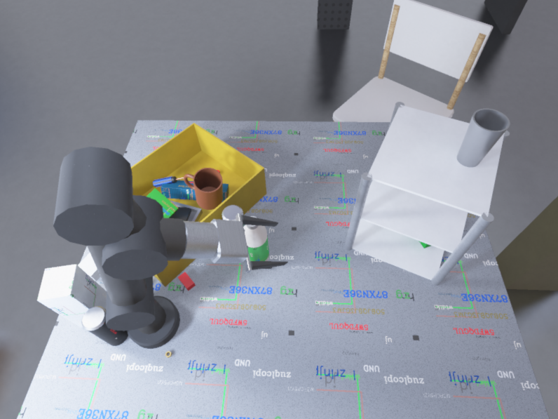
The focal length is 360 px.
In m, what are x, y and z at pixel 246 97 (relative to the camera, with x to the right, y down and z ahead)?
(-0.230, -0.792, 2.509)

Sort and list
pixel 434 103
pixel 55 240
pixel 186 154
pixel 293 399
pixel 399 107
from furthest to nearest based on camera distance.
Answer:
1. pixel 55 240
2. pixel 434 103
3. pixel 186 154
4. pixel 399 107
5. pixel 293 399

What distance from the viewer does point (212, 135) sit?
1086mm

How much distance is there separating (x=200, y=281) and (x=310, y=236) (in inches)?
12.75

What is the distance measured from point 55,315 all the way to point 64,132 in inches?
50.84

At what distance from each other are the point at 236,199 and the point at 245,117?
152.8 centimetres

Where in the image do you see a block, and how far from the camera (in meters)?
[186, 281], 0.926 meters

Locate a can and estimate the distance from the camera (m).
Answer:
(99, 328), 0.752 m

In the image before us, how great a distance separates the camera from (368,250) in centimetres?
97.4

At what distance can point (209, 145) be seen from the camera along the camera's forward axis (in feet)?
3.750

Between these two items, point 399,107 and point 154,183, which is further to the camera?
point 154,183

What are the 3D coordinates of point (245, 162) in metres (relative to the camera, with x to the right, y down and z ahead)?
(-0.101, -0.139, 1.053)

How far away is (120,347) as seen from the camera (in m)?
0.850

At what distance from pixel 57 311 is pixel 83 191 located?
0.501 m

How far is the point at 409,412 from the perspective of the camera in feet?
2.480

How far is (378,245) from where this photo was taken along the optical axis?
98.2cm

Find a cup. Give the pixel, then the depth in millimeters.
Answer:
(481, 136), 672 millimeters

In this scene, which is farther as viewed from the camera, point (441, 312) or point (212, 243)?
point (441, 312)

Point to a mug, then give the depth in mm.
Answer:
(207, 184), 1026 mm

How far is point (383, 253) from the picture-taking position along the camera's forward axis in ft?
3.171

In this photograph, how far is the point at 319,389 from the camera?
786 mm
